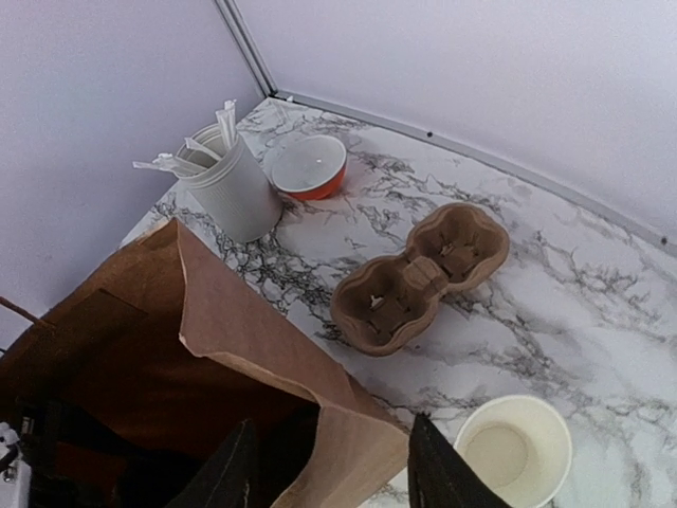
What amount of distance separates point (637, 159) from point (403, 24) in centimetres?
36.3

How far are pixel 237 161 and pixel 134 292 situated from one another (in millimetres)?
323

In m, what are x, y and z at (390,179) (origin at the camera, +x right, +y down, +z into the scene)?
(0.092, -0.107, 0.537)

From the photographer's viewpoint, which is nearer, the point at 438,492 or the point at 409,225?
the point at 438,492

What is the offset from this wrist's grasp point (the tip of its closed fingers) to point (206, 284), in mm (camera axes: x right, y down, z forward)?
(-51, -38, 48)

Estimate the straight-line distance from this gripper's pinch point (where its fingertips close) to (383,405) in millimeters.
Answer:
305

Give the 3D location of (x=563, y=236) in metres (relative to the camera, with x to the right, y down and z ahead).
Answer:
(0.299, -0.018, 0.402)

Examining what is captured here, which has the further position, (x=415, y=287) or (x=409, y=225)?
(x=409, y=225)

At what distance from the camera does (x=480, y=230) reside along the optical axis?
402mm

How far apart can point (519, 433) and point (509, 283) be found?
0.178 meters

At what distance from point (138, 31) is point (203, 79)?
19.1cm

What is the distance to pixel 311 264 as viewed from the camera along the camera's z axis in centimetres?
49.8

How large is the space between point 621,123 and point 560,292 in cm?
21.8

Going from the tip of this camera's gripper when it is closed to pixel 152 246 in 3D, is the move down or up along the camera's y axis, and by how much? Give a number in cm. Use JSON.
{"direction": "up", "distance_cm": 5.4}

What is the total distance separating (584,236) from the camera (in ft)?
1.283

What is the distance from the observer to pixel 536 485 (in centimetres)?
20.5

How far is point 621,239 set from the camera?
370mm

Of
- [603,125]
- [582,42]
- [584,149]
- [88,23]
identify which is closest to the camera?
[582,42]

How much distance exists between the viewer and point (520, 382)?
1.093 feet

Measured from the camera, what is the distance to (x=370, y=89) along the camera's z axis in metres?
0.609

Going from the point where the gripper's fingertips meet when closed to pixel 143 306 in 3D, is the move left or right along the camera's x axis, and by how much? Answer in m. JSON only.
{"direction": "left", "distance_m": 0.099}

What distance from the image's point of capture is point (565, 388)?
0.311m

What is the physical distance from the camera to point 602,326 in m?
0.329

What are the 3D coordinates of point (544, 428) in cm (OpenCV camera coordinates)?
(16.7, 13.8, 22.7)

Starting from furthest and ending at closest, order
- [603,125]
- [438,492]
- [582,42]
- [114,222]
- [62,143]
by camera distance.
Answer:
[114,222] > [62,143] > [603,125] > [582,42] > [438,492]

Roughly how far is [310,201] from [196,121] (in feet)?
1.267

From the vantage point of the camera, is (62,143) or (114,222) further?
(114,222)
